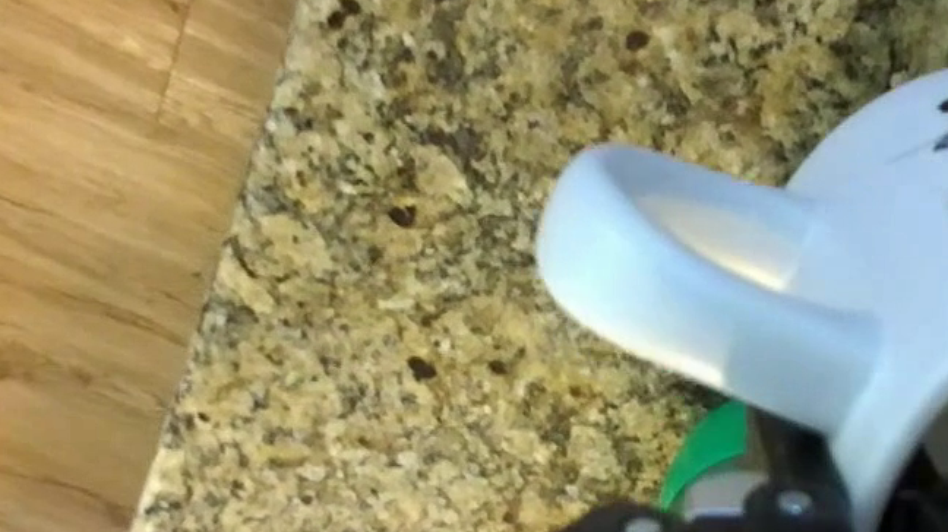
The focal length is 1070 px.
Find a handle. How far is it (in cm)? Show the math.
Location: (669, 240)
Edges: (546, 204), (876, 343)
Size in pixels = sqrt((876 - 546)**2 + (343 - 204)**2) = 358 px
True size ~ 5.3 cm
Depth = focal length * true size / size in pixels = 1070 * 5.3 / 358 = 15.8 cm
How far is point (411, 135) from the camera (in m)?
0.364
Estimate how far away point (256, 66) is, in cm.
120.4
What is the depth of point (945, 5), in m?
0.330
